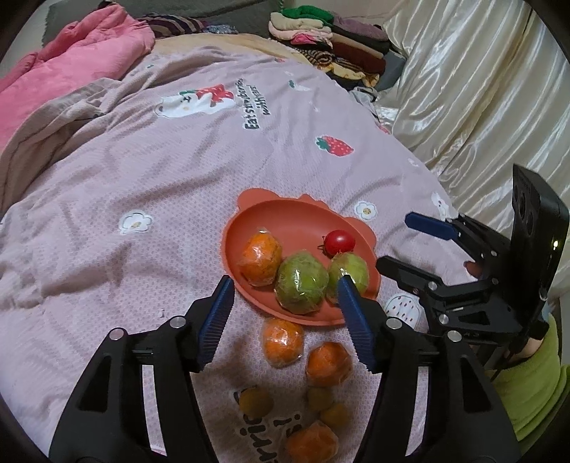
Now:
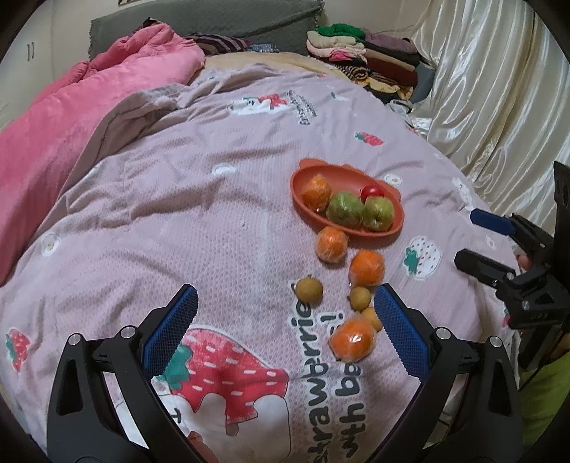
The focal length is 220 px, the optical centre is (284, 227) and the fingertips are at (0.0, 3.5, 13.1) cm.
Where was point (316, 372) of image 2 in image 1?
out of view
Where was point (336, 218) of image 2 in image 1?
[287, 303]
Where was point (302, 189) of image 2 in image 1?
[239, 256]
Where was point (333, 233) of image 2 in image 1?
[283, 333]
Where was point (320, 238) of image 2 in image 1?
[266, 340]
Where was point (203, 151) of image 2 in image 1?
[108, 192]
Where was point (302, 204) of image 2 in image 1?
[240, 276]
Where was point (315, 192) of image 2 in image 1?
[257, 266]
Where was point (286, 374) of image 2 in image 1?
out of view
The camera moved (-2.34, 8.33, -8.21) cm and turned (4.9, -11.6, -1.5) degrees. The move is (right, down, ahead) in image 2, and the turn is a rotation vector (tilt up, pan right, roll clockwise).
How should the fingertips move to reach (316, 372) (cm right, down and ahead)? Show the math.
Same point in image 1: out of view, so can't triangulate
Estimated depth ≈ 14.6 cm
Right of the camera ≈ 2.5 cm
Down from the camera ≈ 11.4 cm
Offset = (right, down, depth) − fingertips = (2.5, 11.4, 14.6) − (0.0, 3.5, 13.1) = (2.5, 7.9, 1.5) cm
Between the fingers? no
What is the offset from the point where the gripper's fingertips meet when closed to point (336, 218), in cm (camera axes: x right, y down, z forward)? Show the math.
Same point in image 1: (287, 303)
Lens distortion: small
With the camera's turn undone = (287, 303) rotated by (-4.9, 11.6, 1.5) degrees = (331, 328)
Shift in y = 328 − 218 = 110 px
Pixels from centre = 328 − 227 = 101 px
Depth = (focal length × move down − pixels from centre × move ahead) ÷ shift = (220 × 8.33 − 101 × (-8.21)) ÷ 110 = (1832.6 − (-829.21)) ÷ 110 = 2661.81 ÷ 110 = 24.2 cm
Right of the camera = (x − centre x) × depth ÷ focal length = (336 − 284) × 24.2 ÷ 220 = 5.7 cm
Down from the camera = (y − centre y) × depth ÷ focal length = (218 − 227) × 24.2 ÷ 220 = -1.0 cm
Offset = (right, down, depth) − fingertips = (5.7, -1.0, 24.2) − (0.0, 3.5, 13.1) = (5.7, -4.5, 11.1) cm
Between the fingers? no
